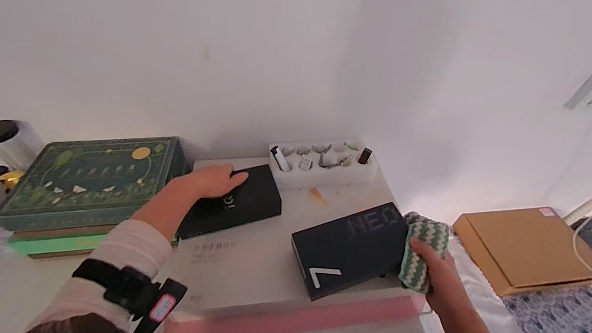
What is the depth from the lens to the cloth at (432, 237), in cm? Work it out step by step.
Edges: (428, 217), (414, 291)
Actual size across the line of sight ≈ 11.5 cm
Apparent size = √((428 − 414)² + (291 − 217)²) = 75 px
Focal length ≈ 260 px
Distance from the camera = focal length × actual size ÷ apparent size = 260 × 11.5 ÷ 75 = 39.9 cm
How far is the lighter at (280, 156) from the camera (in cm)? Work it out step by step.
Edges: (273, 146), (287, 171)
Actual size across the line of sight ≈ 5.9 cm
Apparent size = √((287 − 273)² + (171 − 146)²) = 29 px
Distance from the camera = focal length × actual size ÷ apparent size = 260 × 5.9 ÷ 29 = 52.9 cm
